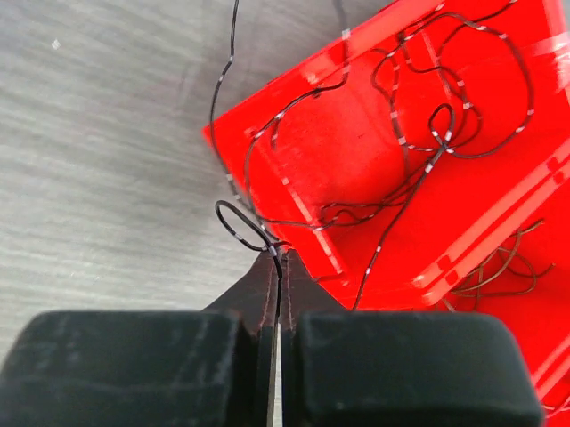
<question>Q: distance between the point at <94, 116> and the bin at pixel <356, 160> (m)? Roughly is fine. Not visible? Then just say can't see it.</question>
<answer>0.15 m</answer>
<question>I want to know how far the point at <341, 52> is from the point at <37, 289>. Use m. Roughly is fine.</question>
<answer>0.19 m</answer>
